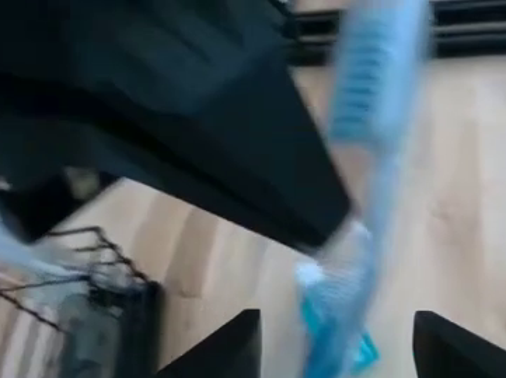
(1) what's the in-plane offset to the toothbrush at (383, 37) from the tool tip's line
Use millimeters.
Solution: right: 8 millimeters, up: 64 millimeters
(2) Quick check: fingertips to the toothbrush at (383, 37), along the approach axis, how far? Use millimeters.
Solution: 7 millimeters
